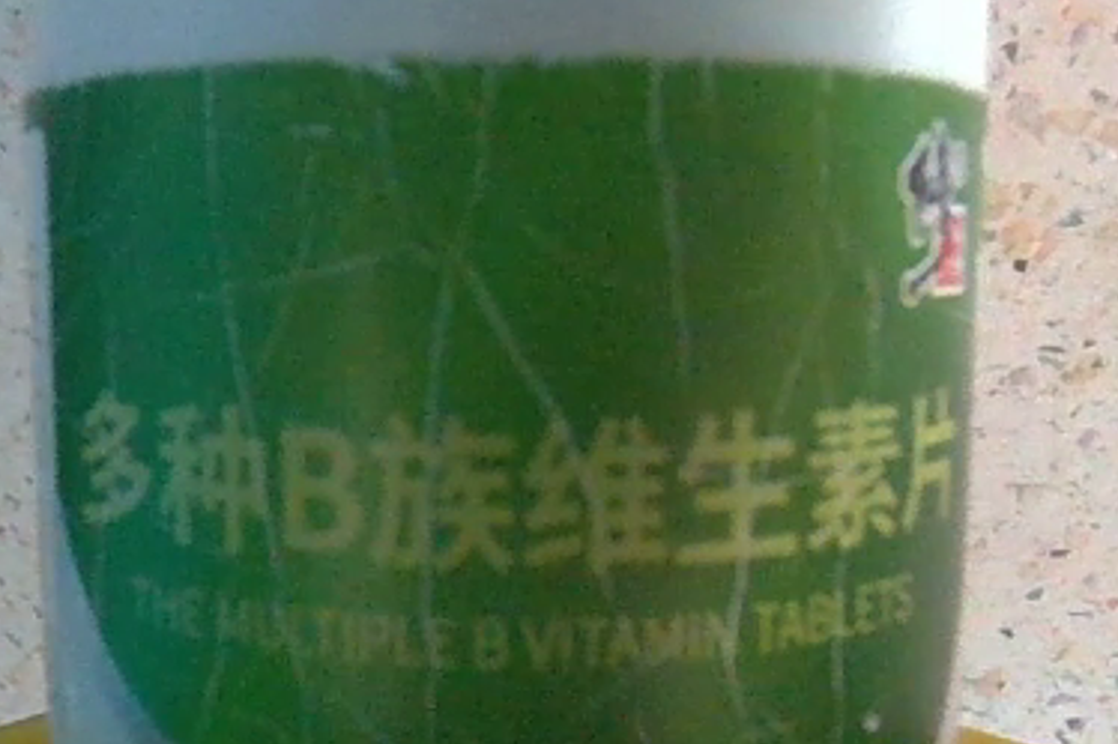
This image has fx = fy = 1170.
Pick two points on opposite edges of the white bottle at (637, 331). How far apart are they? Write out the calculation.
Real span ~ 4.3 cm
Edge pixels: (49, 331), (973, 331)
Apparent span = 973 - 49 = 924 px
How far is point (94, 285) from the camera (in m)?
0.05
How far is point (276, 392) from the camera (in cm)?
4.7
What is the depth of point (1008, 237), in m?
0.12
